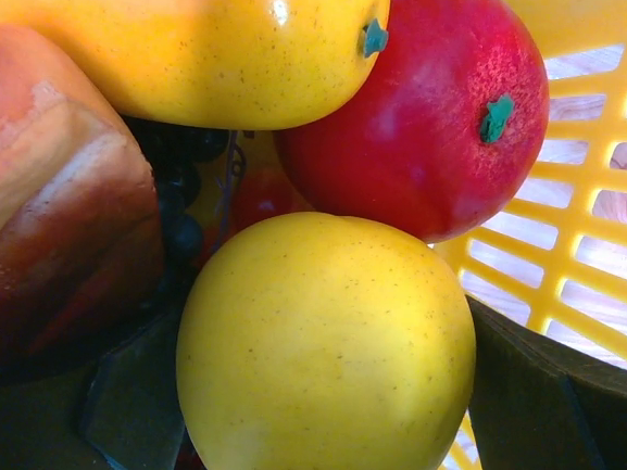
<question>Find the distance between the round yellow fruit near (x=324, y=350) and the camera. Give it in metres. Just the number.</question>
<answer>0.084</answer>
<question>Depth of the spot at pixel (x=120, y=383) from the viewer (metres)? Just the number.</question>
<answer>0.087</answer>
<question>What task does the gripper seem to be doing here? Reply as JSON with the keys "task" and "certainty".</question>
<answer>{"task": "picking up or placing a piece of fruit at a basket", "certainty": "moderate"}</answer>
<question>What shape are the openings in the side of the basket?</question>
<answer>They are elongated slots with rounded corners.</answer>
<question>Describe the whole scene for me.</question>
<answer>This is a close view into a yellow plastic basket holding what look like artificial fruits and other play food. A speckled yellow fruit sits at the front between dark gripper fingers, with a red fruit and an orange-yellow one behind it. On the left is a shiny brown item that looks like bread, and small dark round things show in the shadows beside it.</answer>
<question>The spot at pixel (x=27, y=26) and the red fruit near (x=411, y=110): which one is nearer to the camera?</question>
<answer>spot at pixel (x=27, y=26)</answer>
